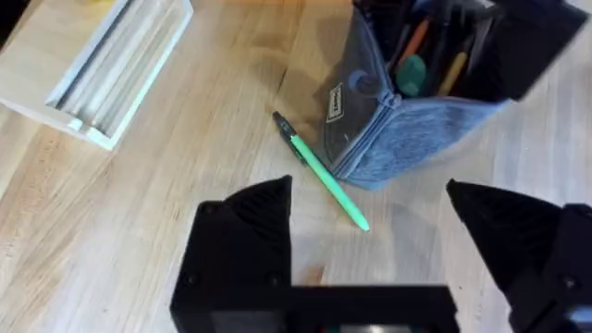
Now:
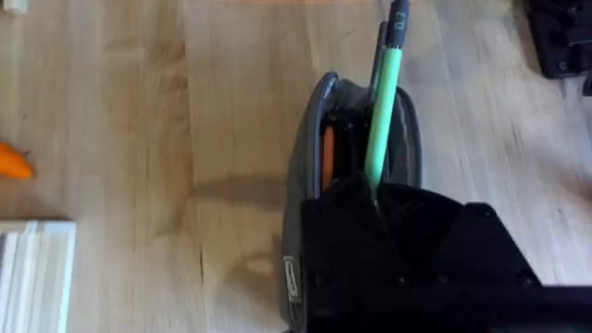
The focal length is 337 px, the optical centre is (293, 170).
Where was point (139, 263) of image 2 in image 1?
[230, 59]
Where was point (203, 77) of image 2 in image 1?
out of view
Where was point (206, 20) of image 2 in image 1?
out of view
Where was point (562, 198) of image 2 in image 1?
out of view
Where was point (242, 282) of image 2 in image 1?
[311, 105]
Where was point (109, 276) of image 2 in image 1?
[202, 60]
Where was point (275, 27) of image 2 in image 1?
out of view
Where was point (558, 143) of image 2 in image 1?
out of view
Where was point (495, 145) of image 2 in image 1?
[588, 81]
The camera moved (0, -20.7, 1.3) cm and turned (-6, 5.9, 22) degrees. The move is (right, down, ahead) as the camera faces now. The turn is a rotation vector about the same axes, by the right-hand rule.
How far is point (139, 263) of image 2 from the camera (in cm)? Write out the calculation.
Match in image 1: (230, 59)
Lens distortion: small
Without the rotation = (230, 59) rotated by (6, -5.9, -22) degrees = (144, 56)
Disparity in y = 56 − 263 = -207 px
Pixels from centre = 56 − 170 = -114 px
Depth = (focal length × move down − pixels from centre × move ahead) ÷ disparity = (337 × (-20.7) − (-114) × 1.3) ÷ (-207) = (-6975.9 − (-148.2)) ÷ (-207) = -6827.7 ÷ (-207) = 33.0 cm
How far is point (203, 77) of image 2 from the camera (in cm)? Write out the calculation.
Match in image 1: out of view, so can't triangulate
Estimated depth ≈ 36.9 cm
